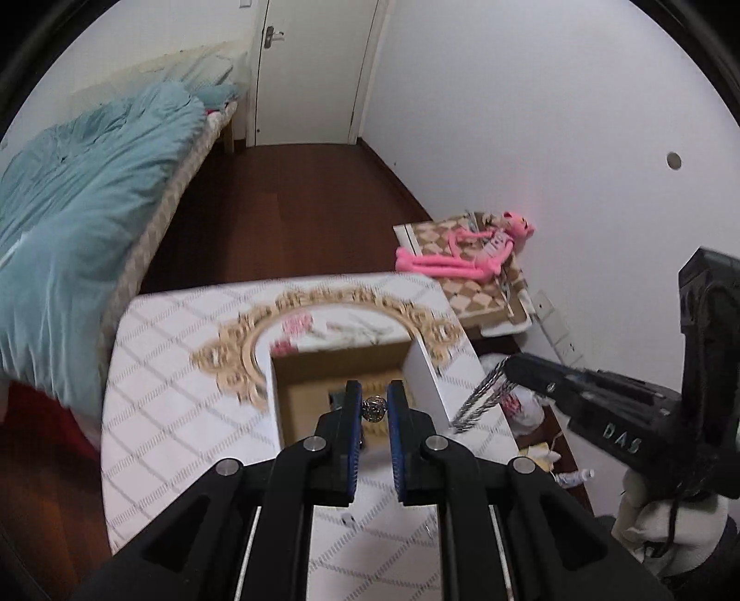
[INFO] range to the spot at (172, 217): 598 millimetres
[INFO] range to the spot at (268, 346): 373 millimetres
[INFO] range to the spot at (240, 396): 320 millimetres
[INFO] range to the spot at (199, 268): 1001 millimetres
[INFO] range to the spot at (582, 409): 94 millimetres
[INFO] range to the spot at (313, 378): 350 millimetres
